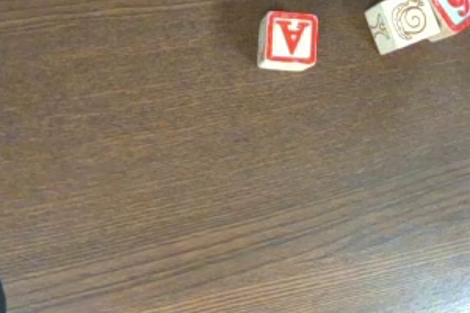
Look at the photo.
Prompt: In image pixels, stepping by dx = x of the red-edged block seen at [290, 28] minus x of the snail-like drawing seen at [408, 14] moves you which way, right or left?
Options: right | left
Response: left

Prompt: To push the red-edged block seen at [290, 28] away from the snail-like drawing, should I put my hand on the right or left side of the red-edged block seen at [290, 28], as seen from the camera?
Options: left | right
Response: right

